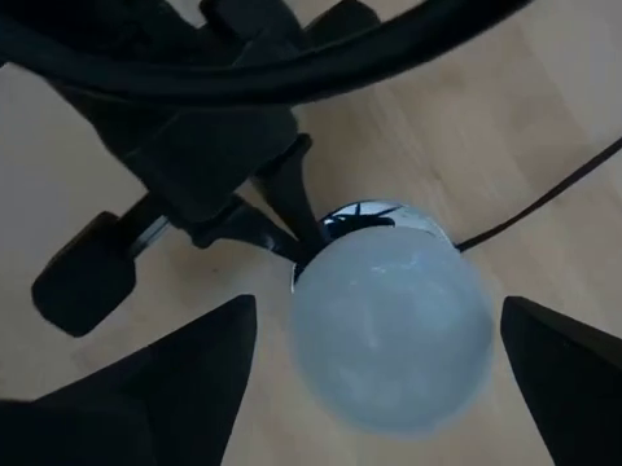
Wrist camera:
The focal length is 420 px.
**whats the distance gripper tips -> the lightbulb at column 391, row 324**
6 millimetres.

